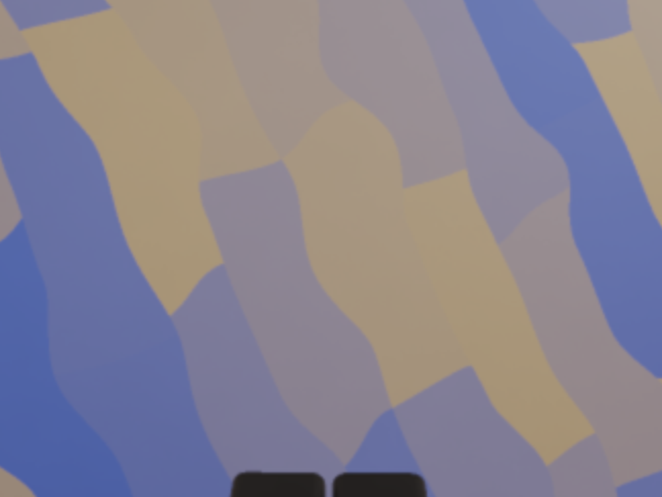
For this image, determine the depth of the spot at pixel [507, 240].
A: 3.2 inches B: 31.9 inches C: 6.9 inches D: 14.8 inches
Answer: C
For this image, determine the depth of the spot at pixel [374, 160].
A: 6.7 inches B: 3.3 inches
Answer: A
For this image, determine the depth of the spot at pixel [513, 483].
A: 6.6 inches B: 12.4 inches
Answer: A
